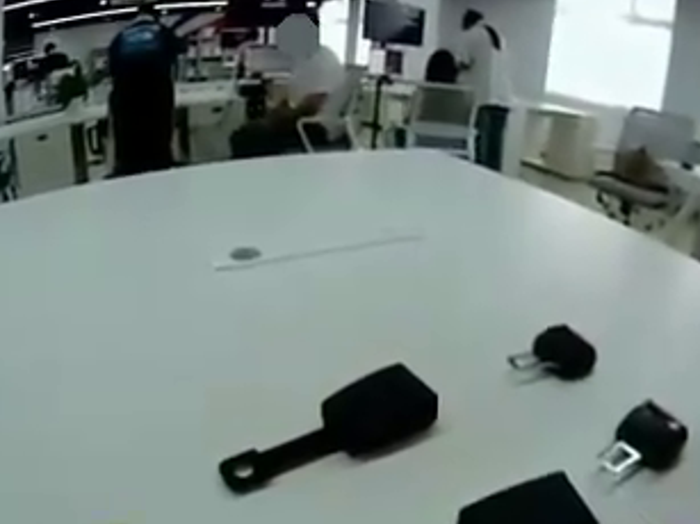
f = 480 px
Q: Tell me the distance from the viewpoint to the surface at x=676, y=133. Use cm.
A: Somewhere near 241.0 cm.
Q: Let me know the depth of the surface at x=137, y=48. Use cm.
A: Roughly 239.8 cm.
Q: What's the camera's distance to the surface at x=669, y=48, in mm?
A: Looks like 3519 mm.
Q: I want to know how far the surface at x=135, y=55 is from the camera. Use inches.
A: Approximately 94.5 in.
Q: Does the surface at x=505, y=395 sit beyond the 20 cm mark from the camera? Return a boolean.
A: True
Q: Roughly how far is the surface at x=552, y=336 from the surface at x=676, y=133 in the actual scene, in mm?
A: It comes to 2833 mm.
